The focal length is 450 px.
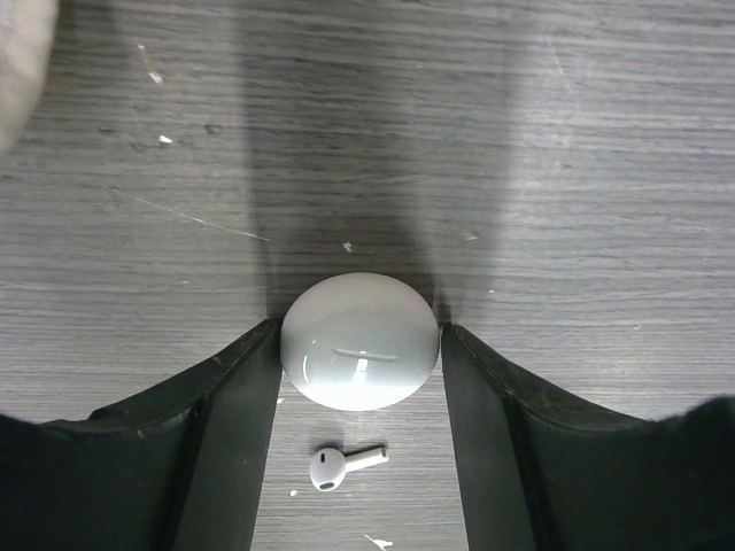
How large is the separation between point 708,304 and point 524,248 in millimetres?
74

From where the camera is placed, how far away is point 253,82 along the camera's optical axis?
0.10 meters

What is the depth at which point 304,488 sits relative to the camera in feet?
0.68

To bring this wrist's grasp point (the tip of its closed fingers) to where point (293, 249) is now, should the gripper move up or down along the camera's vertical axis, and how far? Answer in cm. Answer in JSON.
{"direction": "up", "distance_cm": 2.5}

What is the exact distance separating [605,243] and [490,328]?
0.148ft

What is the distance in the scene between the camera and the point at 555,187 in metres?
0.12

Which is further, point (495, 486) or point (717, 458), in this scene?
point (495, 486)

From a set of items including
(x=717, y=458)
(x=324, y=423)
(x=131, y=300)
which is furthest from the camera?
(x=324, y=423)

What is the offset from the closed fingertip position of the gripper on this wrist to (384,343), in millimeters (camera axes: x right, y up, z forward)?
(7, -2, -21)

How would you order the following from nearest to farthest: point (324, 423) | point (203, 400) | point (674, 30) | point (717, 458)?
point (717, 458), point (203, 400), point (674, 30), point (324, 423)

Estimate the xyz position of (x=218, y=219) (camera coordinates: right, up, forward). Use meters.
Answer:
(-0.042, 0.016, 0.126)

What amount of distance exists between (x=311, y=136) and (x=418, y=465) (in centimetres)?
15.3

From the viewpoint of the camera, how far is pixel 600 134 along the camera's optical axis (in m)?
0.12

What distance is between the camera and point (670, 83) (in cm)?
11.0

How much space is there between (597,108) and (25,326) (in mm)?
182

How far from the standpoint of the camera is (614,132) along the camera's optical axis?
0.12 metres

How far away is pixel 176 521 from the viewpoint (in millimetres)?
70

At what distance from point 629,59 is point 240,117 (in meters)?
0.10

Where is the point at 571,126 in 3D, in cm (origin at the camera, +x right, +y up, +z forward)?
(5.2, 3.9, 11.5)

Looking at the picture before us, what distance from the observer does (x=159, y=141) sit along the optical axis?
4.42 inches

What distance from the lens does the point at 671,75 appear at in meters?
0.11

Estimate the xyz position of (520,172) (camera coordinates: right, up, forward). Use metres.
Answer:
(0.041, 0.028, 0.122)

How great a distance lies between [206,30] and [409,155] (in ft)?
0.18

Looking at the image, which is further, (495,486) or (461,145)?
(461,145)

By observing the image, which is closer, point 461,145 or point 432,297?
point 461,145

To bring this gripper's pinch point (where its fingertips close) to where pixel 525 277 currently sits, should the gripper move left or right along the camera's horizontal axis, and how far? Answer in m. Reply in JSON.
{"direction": "right", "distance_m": 0.052}

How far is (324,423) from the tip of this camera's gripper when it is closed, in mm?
54
